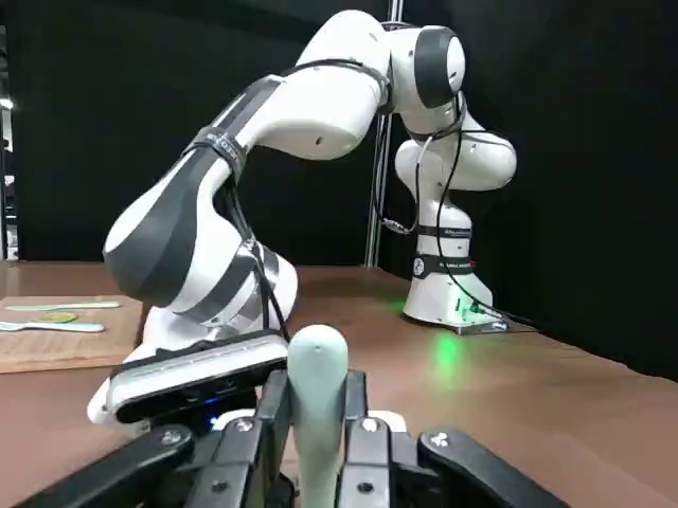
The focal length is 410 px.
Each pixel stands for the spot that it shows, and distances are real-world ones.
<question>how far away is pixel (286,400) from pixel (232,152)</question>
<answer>approximately 29.4 centimetres</answer>
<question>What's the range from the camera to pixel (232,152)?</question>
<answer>approximately 38.0 centimetres</answer>
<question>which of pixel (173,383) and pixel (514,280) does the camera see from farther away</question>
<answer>pixel (514,280)</answer>
